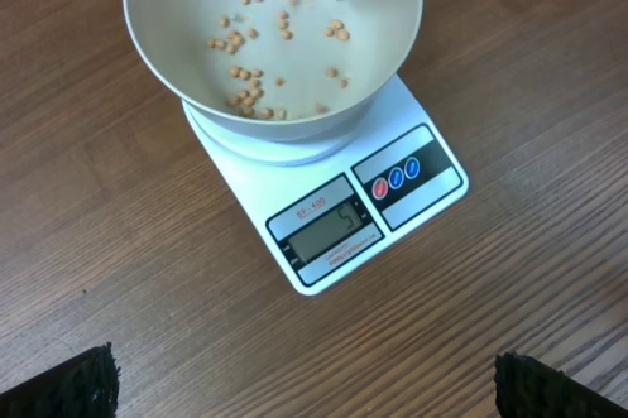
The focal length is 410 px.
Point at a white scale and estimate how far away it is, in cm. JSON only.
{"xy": [334, 200], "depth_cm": 29.2}
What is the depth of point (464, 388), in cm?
29.5
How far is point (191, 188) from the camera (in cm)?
31.1
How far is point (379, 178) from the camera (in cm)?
29.7
